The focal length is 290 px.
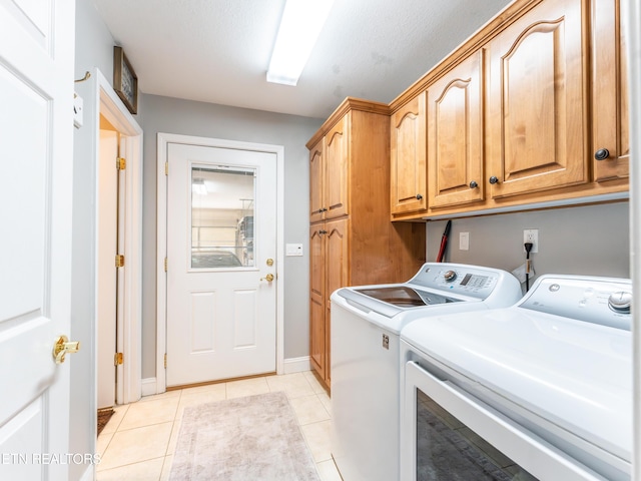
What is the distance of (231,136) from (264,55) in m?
0.84

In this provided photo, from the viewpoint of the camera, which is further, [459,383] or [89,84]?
[89,84]

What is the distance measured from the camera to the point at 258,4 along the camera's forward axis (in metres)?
1.44

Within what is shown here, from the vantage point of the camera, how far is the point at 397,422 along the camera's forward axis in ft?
3.24

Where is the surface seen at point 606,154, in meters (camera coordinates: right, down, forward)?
(0.82, -0.24, 0.83)

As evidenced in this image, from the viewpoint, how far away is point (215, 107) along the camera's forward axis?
247 centimetres

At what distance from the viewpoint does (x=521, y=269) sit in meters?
1.40

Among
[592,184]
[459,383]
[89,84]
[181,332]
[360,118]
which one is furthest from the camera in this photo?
[181,332]

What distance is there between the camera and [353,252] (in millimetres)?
1833

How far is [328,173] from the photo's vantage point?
2.22 meters

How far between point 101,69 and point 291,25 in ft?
3.41

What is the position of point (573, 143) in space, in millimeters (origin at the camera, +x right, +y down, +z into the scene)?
(797, -305, 911)

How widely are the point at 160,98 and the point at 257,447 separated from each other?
2603 mm

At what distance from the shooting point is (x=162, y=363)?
230 centimetres

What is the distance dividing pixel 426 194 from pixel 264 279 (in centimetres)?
159

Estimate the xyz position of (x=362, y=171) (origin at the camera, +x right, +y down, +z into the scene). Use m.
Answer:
(0.27, -0.44, 1.85)

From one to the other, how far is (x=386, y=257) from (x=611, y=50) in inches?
52.5

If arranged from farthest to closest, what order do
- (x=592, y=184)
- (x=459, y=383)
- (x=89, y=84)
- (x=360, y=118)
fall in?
(x=360, y=118) > (x=89, y=84) > (x=592, y=184) > (x=459, y=383)

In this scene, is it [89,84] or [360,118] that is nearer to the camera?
[89,84]

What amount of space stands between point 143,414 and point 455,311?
219cm

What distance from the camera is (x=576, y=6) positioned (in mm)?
898

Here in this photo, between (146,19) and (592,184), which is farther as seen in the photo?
(146,19)

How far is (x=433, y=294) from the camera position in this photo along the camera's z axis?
1.46 meters
